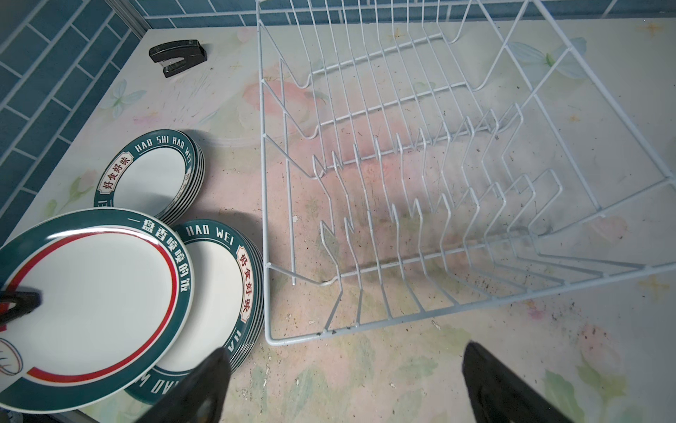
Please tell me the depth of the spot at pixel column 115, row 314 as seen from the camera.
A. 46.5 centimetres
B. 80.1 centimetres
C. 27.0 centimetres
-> C
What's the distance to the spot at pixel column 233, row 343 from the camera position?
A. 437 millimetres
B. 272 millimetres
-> B
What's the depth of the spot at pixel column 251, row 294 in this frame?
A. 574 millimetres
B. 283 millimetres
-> B
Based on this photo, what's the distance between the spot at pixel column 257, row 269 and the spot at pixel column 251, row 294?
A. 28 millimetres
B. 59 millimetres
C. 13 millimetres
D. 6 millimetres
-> A
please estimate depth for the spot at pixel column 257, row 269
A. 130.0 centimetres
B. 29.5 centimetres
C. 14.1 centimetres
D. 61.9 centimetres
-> B
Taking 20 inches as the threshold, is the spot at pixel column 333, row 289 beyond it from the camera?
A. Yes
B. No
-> B
